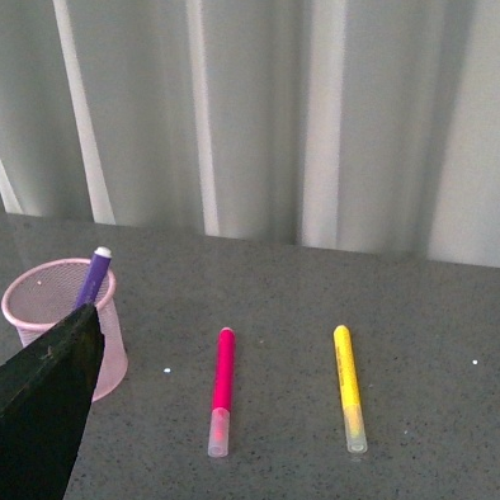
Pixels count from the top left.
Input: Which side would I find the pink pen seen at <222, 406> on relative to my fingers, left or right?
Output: left
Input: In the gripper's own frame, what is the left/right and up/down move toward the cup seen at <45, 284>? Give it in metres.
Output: left 0.196 m / down 0.209 m
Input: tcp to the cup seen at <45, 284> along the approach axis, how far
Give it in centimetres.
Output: around 27.0 cm
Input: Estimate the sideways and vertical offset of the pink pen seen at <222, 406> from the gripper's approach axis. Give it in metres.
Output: left 0.040 m / down 0.289 m
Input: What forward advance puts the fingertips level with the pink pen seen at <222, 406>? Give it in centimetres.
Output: around 20.9 cm
